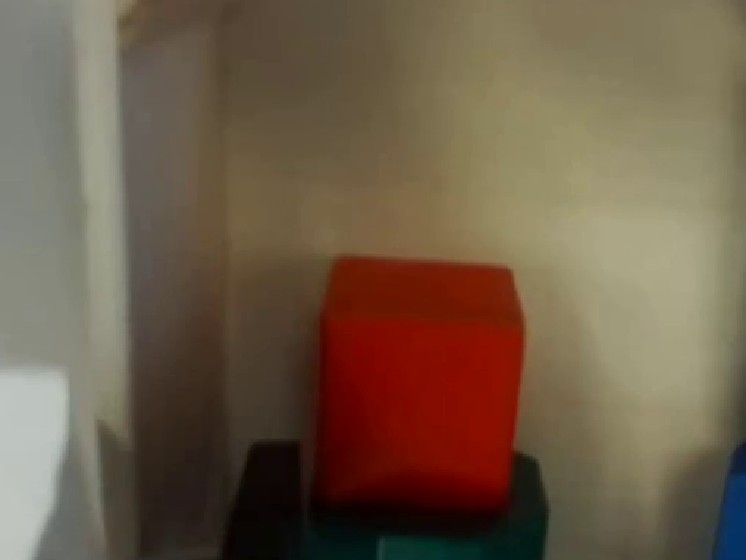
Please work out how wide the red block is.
Best guess: 2.9 cm.
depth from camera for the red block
Estimated at 15.7 cm.
